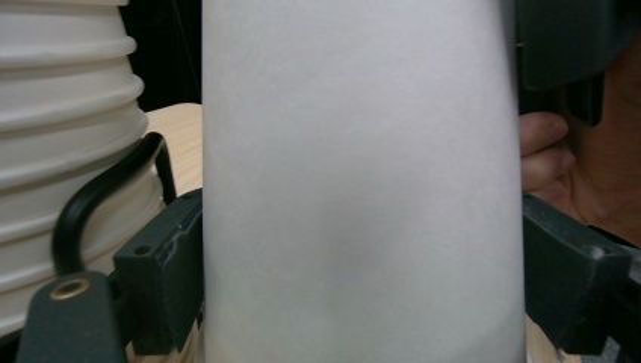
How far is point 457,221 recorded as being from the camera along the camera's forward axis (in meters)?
0.06

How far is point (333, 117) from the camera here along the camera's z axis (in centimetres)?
5.3

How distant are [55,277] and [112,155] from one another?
0.04 meters

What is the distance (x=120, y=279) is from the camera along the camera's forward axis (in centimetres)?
6.2

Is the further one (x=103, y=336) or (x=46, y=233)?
(x=46, y=233)

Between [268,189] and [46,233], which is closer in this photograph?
[268,189]

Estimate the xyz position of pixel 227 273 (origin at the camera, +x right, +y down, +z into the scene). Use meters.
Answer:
(-0.018, 0.018, 0.064)

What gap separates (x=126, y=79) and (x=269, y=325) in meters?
0.09

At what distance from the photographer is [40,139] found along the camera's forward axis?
0.08m

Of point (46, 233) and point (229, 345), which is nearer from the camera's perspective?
point (229, 345)

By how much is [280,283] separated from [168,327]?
27 millimetres

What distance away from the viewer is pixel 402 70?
0.172 ft

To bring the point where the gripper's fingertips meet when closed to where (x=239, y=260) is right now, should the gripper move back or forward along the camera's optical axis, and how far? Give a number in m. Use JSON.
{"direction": "back", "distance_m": 0.052}

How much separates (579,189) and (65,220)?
20.5 centimetres

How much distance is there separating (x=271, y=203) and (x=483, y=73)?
0.04 meters

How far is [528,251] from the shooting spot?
6.8 centimetres

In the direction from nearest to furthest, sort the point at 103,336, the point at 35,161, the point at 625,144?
the point at 103,336, the point at 35,161, the point at 625,144

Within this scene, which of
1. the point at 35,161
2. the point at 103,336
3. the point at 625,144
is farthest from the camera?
the point at 625,144

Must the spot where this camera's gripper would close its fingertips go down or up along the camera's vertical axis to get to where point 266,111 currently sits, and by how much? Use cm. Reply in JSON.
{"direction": "up", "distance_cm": 2.0}

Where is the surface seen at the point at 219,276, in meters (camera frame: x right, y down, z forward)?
(-0.020, 0.019, 0.066)

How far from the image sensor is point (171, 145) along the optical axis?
45.5 centimetres

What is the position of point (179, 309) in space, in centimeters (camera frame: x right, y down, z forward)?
(-3.0, 2.7, 6.9)

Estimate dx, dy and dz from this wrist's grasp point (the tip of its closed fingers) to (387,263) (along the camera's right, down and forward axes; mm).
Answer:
(2, 6, -58)

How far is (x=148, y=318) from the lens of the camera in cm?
6.5

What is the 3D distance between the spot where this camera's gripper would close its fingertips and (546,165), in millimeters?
92

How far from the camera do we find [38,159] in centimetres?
8.1
